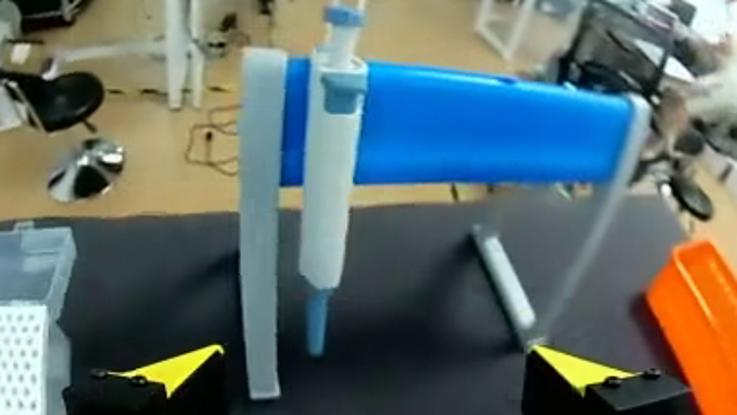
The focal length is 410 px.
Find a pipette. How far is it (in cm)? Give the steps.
Position in the image: (328, 173)
Endpoints: (302, 178), (351, 182)
Apparent span = sqrt((351 - 302)^2 + (182 - 178)^2) = 49 px
Real span ≈ 2.4 cm
Depth = focal length * real span / apparent span = 410 * 2.4 / 49 = 20.1 cm
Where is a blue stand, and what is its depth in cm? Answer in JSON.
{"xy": [460, 125], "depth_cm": 23.6}
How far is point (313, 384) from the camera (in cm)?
34.5
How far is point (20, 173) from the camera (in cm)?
128.0
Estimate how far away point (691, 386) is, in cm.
40.5
